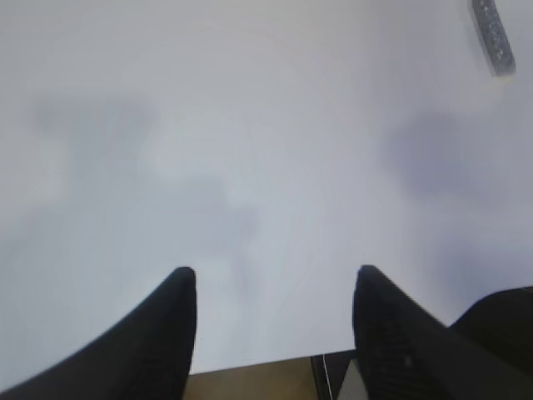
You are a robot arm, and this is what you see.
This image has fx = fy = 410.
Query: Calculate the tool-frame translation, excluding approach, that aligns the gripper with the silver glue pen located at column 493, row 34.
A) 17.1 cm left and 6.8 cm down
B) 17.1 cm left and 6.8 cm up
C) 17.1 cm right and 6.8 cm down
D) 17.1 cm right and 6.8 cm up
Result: D
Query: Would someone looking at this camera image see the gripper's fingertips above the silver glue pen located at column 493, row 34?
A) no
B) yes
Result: A
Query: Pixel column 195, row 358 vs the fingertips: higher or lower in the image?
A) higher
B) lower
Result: B
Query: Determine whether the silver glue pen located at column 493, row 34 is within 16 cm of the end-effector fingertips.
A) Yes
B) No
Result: B
